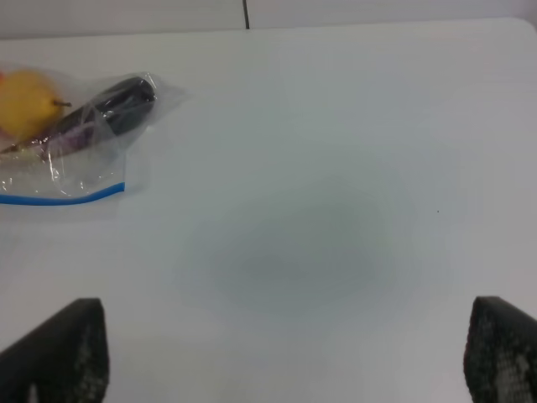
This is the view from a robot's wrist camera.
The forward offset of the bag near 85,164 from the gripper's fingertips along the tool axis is 397 millimeters.
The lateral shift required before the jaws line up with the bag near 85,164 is 188 millimeters left.
